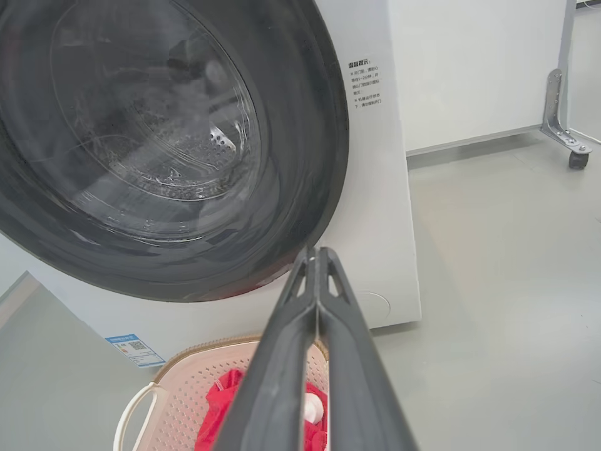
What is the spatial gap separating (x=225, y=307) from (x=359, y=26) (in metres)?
0.420

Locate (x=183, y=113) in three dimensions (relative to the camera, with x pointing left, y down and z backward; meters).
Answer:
(0.133, -0.128, -0.374)

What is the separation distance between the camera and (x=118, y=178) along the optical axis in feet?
1.419

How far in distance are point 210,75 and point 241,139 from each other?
0.070 metres

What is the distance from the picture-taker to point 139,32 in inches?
12.62

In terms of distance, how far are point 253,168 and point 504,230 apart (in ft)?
2.033

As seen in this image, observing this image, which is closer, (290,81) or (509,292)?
(290,81)

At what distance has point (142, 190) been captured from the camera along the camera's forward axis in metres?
0.435

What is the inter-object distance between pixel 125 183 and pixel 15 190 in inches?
4.83

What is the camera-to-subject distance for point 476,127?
884mm

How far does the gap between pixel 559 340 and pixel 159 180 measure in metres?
0.652

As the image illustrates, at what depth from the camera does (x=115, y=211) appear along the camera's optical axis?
435 mm

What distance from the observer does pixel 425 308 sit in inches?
22.52

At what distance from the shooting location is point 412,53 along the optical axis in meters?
0.795

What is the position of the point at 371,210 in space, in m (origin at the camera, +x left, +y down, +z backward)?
(-0.094, -0.020, -0.401)

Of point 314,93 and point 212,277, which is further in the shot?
point 212,277

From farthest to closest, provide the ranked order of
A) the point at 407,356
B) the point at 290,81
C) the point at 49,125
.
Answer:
the point at 407,356 → the point at 49,125 → the point at 290,81

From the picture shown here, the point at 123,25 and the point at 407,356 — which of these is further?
the point at 407,356

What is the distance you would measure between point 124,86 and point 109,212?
16.6 cm

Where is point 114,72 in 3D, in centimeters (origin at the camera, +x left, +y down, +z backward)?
(19.9, -16.3, -35.5)

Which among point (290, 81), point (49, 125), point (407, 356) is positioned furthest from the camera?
point (407, 356)

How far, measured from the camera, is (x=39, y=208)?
416 millimetres

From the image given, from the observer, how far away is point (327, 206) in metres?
0.372
